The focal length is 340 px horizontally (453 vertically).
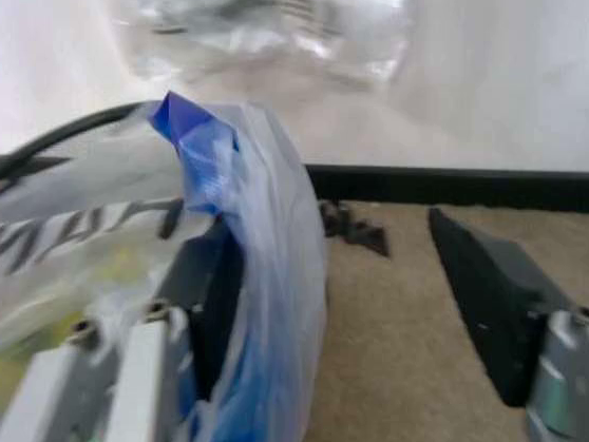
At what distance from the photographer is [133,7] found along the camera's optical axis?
1.244ft

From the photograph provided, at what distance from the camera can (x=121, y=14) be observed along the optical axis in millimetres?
383

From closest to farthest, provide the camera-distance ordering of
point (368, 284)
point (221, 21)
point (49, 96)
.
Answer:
point (221, 21) < point (368, 284) < point (49, 96)

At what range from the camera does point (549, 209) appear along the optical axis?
477 mm

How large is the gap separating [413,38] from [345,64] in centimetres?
11.4

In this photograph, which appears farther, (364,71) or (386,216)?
(386,216)

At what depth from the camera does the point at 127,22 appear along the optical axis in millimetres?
386

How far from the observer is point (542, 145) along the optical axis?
437 millimetres

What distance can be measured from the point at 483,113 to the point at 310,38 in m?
0.240

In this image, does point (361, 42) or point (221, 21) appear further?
point (221, 21)

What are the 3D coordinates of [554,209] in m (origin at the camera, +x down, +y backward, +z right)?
(-0.012, -0.475, 0.372)

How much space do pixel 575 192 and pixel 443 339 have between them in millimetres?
254

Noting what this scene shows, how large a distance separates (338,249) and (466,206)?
0.198 m

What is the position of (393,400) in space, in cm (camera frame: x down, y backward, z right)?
(15.0, -37.4, 11.0)

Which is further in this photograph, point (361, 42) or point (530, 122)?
point (530, 122)

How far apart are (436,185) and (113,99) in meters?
0.511

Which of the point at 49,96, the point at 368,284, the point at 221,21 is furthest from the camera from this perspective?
the point at 49,96

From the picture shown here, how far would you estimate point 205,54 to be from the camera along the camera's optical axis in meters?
0.402

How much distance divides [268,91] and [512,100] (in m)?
0.311

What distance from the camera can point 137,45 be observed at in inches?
15.60

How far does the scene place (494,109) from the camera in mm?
427

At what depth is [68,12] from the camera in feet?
1.596

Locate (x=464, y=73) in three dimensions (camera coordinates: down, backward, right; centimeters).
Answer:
(-13.5, -41.1, 20.8)
